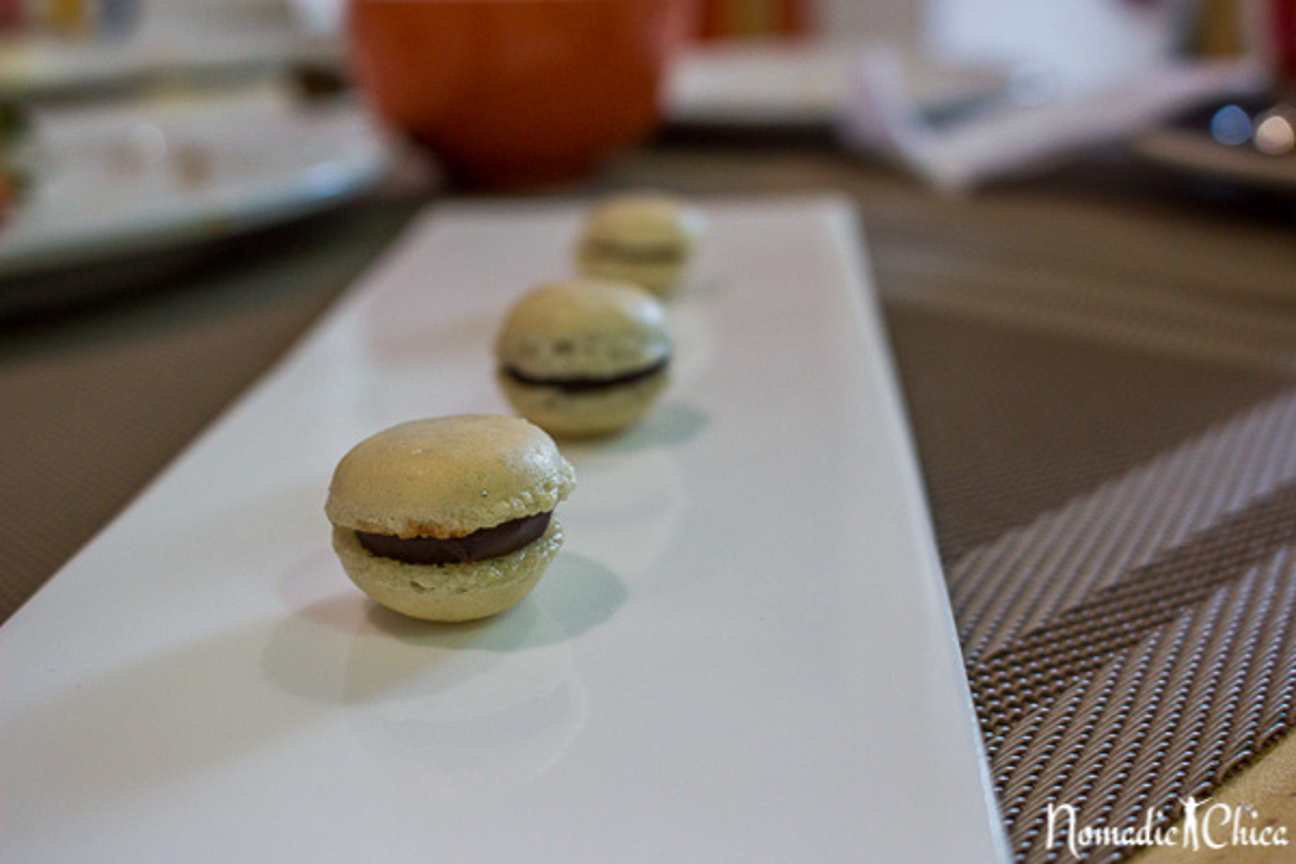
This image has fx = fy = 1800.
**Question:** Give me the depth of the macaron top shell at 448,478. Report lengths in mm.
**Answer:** 320 millimetres

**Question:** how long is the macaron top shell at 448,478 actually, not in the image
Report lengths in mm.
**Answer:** 44 millimetres

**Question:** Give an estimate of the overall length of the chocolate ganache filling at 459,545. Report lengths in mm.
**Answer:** 33 millimetres

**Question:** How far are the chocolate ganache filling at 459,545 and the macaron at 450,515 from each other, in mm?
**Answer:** 6 millimetres

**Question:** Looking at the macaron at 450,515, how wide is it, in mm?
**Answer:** 45 millimetres

